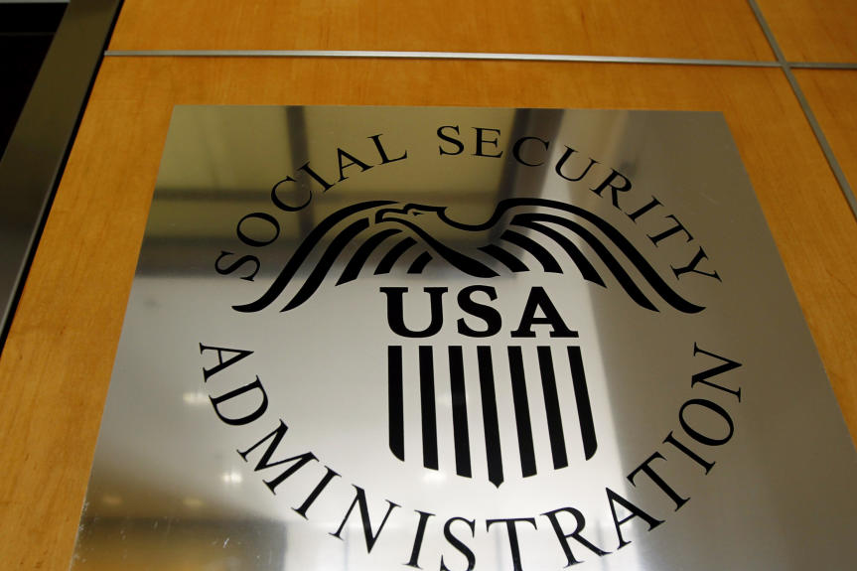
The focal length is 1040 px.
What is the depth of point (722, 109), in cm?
108.3
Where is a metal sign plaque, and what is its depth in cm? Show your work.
Location: (466, 368)
Edges: (120, 345), (835, 404)
Size in pixels = sqrt((835 - 120)^2 + (404 - 345)^2) = 717 px
Real size ≈ 60.0 cm
Distance from the camera = focal length * real size / size in pixels = 1040 * 60.0 / 717 = 87.0 cm
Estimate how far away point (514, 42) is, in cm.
111.9
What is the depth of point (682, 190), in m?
0.99
